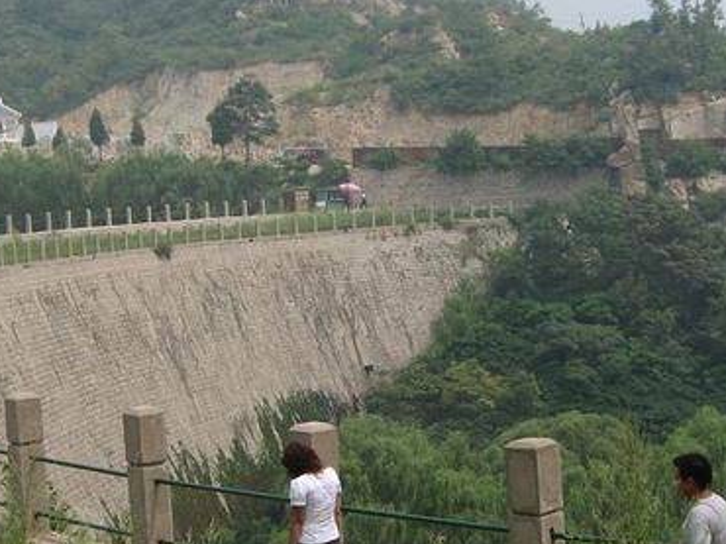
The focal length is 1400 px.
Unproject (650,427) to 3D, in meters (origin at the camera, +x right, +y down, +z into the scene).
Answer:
(8.20, 4.42, 39.71)

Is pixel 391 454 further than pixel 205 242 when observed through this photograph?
No

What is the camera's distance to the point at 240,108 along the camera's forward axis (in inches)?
2690

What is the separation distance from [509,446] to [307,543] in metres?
1.10

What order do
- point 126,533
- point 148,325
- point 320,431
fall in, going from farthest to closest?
1. point 148,325
2. point 126,533
3. point 320,431

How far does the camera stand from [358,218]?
4810cm

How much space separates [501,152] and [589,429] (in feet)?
116

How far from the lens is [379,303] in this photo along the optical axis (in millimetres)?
46154

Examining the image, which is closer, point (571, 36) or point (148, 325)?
point (148, 325)

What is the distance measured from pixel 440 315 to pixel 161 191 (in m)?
11.6

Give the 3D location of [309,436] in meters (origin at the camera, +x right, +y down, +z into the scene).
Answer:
(-0.29, 0.89, 7.52)

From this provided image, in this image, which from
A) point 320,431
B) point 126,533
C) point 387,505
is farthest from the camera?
point 387,505

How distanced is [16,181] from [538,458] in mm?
42032

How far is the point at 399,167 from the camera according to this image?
2610 inches

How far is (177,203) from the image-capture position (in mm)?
51182

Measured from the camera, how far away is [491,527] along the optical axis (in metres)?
6.86

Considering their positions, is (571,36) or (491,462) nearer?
(491,462)

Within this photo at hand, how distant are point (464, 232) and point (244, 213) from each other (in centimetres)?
863

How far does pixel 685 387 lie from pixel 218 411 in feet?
48.0

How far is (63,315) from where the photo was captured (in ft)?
107

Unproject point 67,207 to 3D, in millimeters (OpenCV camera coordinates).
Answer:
(-10045, -2205, 47599)

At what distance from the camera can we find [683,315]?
45341 millimetres

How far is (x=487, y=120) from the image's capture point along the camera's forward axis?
225 feet
